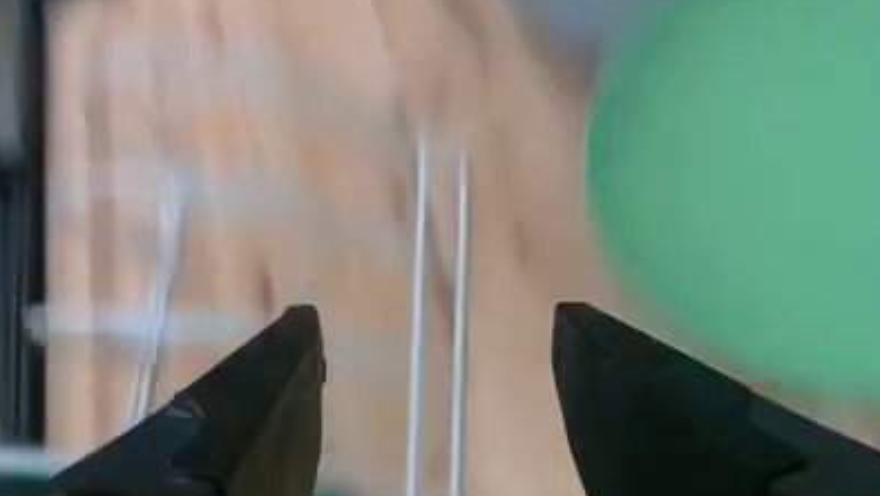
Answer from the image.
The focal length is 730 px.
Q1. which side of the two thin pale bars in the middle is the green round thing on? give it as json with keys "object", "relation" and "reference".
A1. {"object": "green round thing", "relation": "to the right of", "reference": "two thin pale bars"}

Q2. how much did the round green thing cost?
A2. can't tell from a photo

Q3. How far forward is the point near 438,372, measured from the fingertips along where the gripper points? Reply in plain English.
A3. The axial distance from the jaws to the point near 438,372 is 29.4 cm.

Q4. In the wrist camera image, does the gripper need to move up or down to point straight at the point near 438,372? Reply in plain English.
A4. Per the wrist feed, pointing the jaws at the point near 438,372 needs a move down.

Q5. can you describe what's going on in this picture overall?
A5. it's a blurry close-up view over a wood-grain surface, with two dark gripper fingers reaching in from the bottom. a big round green thing fills the upper right, and a pair of thin, pale metallic-looking bars runs up the middle. there's also a dark strip along the left edge.

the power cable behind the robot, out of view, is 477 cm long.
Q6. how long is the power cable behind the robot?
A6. the power cable is 477 cm long.

